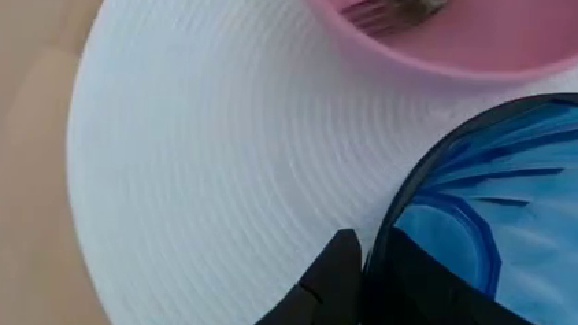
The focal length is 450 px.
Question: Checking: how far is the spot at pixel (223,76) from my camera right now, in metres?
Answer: roughly 0.226 metres

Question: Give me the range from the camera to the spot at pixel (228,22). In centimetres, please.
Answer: roughly 23.3 centimetres

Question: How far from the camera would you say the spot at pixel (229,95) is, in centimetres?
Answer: roughly 22.4 centimetres

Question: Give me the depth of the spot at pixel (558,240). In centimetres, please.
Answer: roughly 13.3 centimetres

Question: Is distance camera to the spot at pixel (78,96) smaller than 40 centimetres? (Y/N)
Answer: Y

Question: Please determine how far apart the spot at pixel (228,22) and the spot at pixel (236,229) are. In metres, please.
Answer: roughly 0.106 metres

